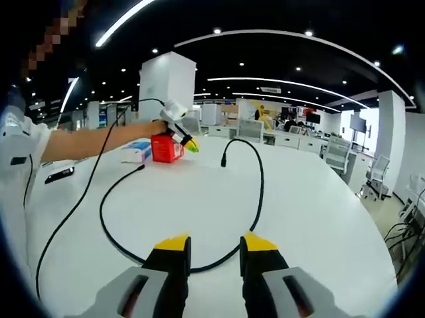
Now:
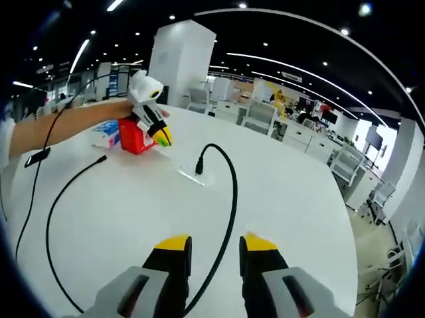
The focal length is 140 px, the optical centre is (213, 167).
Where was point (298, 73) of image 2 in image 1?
[276, 84]
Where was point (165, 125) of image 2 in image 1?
[191, 137]
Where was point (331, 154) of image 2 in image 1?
[321, 150]
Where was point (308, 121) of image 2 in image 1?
[294, 128]
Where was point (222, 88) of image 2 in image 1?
[210, 113]
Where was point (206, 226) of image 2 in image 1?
[243, 189]
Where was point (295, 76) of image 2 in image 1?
[274, 88]
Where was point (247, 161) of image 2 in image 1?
[252, 158]
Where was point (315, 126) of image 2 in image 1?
[301, 131]
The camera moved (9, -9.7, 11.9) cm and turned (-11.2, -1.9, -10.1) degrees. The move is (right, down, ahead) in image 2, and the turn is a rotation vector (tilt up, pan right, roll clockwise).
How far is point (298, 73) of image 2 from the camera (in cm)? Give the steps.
Match in image 1: (276, 84)
Lens distortion: too large to triangulate
Depth by eye ~ 351.0 cm
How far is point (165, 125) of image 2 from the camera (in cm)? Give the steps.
Match in image 1: (191, 137)
Lens distortion: too large to triangulate
Depth by eye ~ 33.5 cm
